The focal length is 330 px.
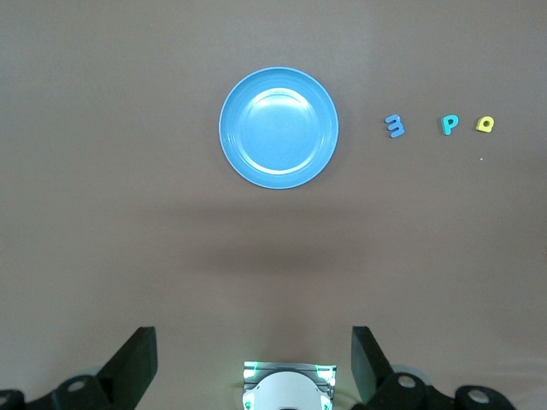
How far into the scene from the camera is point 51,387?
70.1cm

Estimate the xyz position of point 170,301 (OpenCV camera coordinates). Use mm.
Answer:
(-208, 182, 651)

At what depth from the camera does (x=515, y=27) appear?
0.53 metres

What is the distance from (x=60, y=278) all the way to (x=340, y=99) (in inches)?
24.53

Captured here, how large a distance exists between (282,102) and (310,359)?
1.685 feet

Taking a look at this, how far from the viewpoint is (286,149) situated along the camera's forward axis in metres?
0.57

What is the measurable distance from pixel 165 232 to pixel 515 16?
69.5 centimetres

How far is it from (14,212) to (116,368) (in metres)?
0.65

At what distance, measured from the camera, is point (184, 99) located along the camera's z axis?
0.56 meters

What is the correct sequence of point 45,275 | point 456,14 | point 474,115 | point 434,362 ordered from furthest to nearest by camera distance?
1. point 434,362
2. point 45,275
3. point 474,115
4. point 456,14

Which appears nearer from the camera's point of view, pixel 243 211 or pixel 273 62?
pixel 273 62

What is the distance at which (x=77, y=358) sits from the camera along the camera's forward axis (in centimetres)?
68.3

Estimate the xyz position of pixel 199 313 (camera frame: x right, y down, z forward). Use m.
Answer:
(-0.153, 0.210, 0.658)

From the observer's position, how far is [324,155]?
1.853 feet

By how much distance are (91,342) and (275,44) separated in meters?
0.68

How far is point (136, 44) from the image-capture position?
21.07 inches

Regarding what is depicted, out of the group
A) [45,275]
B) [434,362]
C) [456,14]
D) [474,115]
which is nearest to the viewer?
[456,14]

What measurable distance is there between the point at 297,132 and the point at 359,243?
0.23 m

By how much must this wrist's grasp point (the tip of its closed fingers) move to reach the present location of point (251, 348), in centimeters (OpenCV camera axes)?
(-4.0, 22.7, 51.5)

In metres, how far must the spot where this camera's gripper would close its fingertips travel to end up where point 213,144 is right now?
0.46

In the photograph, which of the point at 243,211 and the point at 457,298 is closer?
the point at 243,211

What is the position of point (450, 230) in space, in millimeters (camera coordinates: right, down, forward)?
(328, 41, 619)

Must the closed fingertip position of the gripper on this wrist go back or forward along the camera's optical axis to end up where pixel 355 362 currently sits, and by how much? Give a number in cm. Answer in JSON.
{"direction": "back", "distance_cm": 1.9}

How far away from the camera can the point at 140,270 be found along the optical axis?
63.4 cm

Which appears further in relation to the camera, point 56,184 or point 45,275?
point 45,275

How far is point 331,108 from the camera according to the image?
1.778 ft

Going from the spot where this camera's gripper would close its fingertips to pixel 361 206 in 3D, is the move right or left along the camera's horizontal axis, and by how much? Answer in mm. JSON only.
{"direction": "right", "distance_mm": 166}
